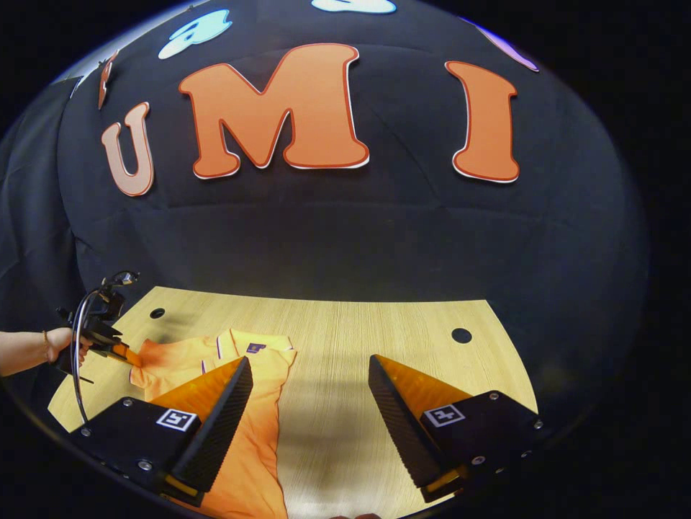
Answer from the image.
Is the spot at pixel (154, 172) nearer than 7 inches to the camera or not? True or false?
false
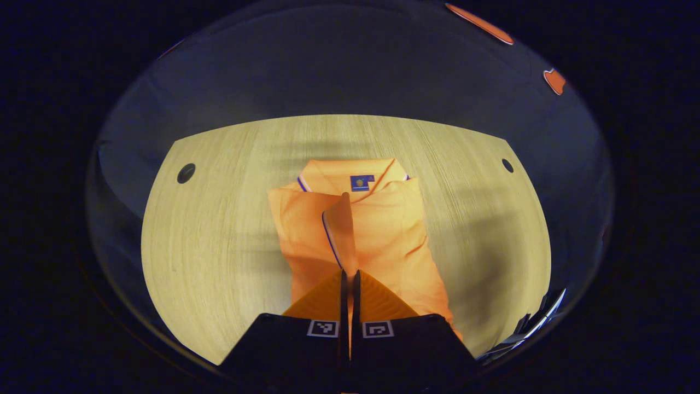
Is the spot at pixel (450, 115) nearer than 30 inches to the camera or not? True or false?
true
